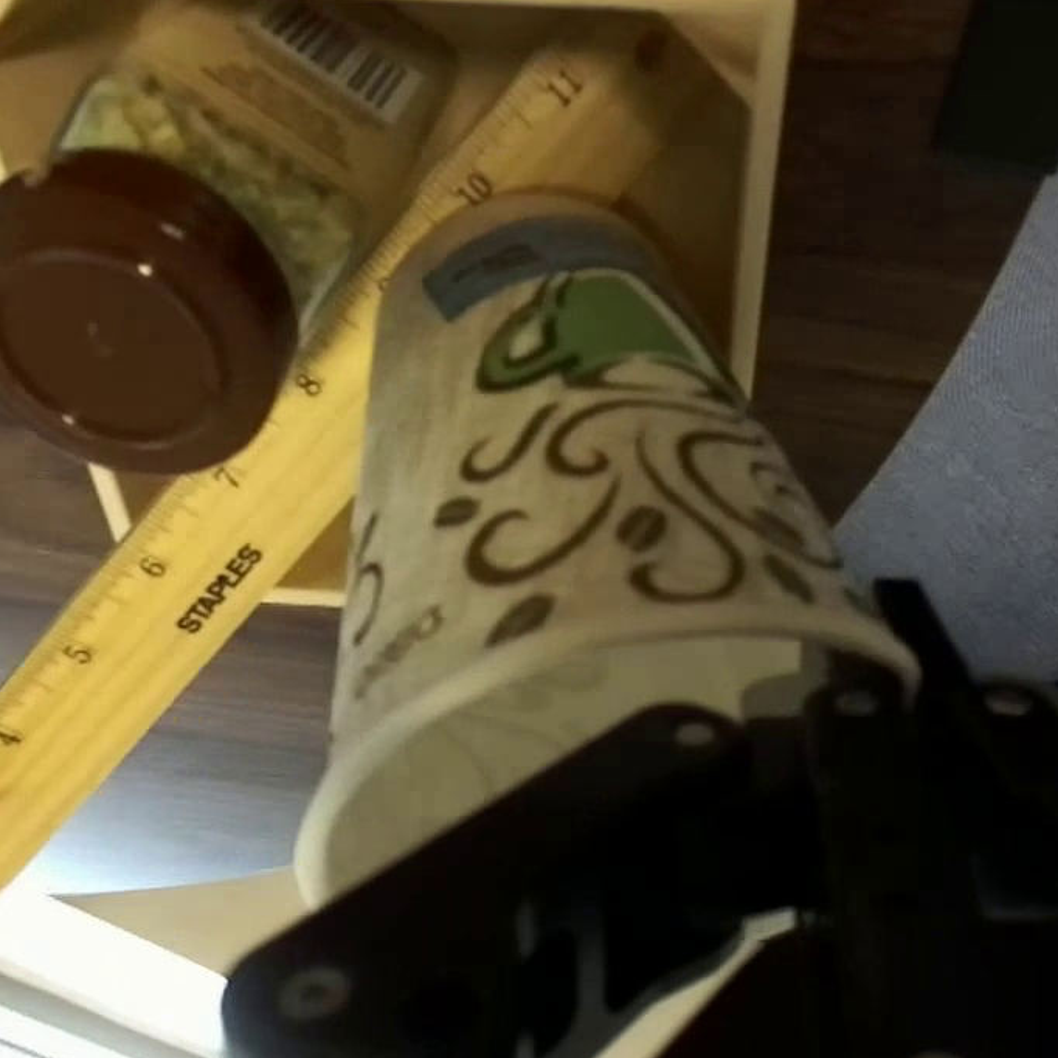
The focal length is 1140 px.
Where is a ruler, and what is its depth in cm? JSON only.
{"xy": [573, 129], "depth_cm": 21.5}
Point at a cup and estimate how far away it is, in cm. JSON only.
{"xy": [601, 574], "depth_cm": 13.1}
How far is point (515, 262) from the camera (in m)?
0.194
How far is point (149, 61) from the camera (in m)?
0.159
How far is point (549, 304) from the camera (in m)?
0.182
